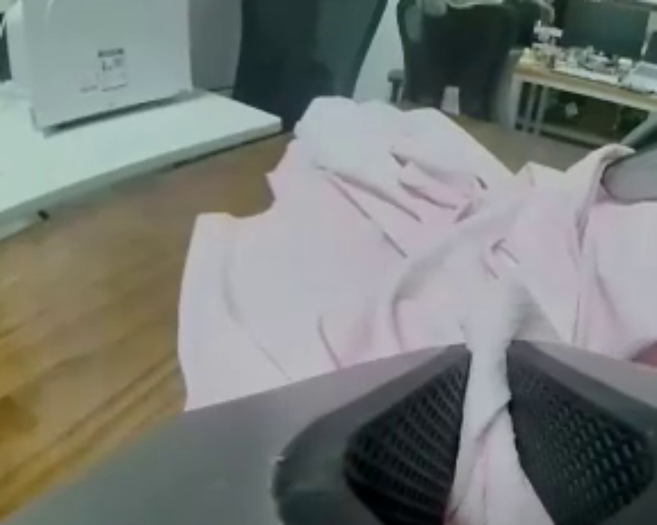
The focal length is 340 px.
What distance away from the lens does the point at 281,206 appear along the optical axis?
0.368m

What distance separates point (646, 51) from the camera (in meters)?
1.224

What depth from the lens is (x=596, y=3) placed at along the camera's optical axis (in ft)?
4.413

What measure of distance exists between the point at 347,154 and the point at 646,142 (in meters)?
0.332

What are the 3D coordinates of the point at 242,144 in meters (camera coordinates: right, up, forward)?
(-0.140, 0.174, 0.546)

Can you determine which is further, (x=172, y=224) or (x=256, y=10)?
(x=256, y=10)

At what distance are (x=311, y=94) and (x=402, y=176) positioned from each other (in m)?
0.664

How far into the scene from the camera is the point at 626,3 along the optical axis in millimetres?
1420

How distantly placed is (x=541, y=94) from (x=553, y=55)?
2.124ft

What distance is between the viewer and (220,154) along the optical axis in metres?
0.517

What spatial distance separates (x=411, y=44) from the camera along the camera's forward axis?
1200mm

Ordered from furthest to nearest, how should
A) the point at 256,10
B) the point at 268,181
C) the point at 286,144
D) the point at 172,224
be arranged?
the point at 256,10 → the point at 286,144 → the point at 268,181 → the point at 172,224

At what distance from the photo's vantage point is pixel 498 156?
494 mm

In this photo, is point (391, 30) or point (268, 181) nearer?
point (268, 181)

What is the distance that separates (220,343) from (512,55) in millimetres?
1469

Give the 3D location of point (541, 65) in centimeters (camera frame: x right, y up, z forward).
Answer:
(124.5, 119.5, 158.5)

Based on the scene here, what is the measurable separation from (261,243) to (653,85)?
2194 mm

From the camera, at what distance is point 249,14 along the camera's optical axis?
3.069 feet

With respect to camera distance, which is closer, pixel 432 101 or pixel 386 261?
pixel 386 261

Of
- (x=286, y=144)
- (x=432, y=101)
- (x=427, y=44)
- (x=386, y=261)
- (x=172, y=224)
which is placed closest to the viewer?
(x=386, y=261)

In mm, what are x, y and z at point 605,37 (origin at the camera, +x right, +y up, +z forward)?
(1734, 1444, 1414)

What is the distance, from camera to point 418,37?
1.161m

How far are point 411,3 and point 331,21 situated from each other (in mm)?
522
